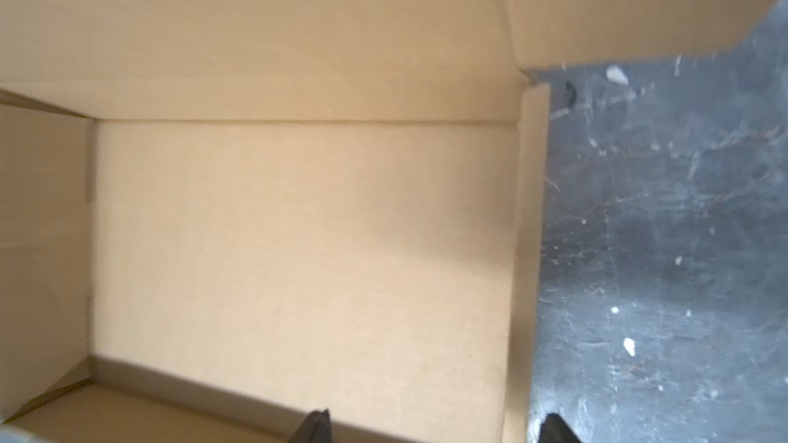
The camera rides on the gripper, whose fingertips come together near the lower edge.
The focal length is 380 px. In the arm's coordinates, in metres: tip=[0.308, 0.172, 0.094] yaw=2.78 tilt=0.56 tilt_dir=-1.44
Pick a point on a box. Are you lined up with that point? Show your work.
Box: pixel (335, 207)
Where the gripper would land: (492, 336)
Offset right in the picture ≈ -0.080 m
Offset up in the picture ≈ 0.055 m
Picture right, in the arm's axes = (cos(yaw), sin(yaw)) = (cos(2.78), sin(2.78)) = (-0.935, 0.354)
Picture up, in the arm's axes = (-sin(yaw), cos(yaw)) = (-0.354, -0.935)
Move = offset right × picture right + offset up × picture up = -0.080 × (-0.935, 0.354) + 0.055 × (-0.354, -0.935) = (0.055, -0.080) m
Target = tip + move = (0.308, 0.172) + (0.055, -0.080) = (0.363, 0.092) m
Distance to move = √(0.055² + (-0.080)²) = 0.097 m
Lined up (within 0.02 m)? 0.097 ≥ 0.02, so no
